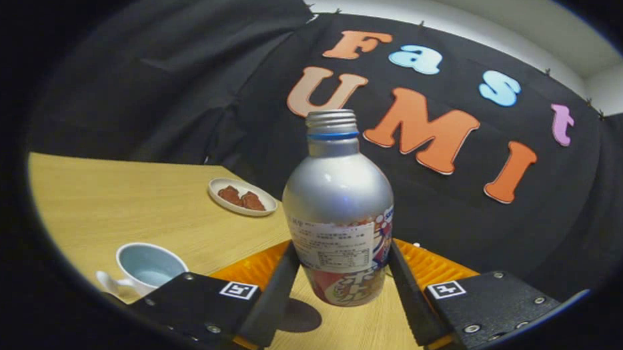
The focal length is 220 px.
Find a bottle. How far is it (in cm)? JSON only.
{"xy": [336, 197], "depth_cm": 10.1}
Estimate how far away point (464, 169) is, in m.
0.75
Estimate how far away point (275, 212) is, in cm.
59.0
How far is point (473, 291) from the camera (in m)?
0.06
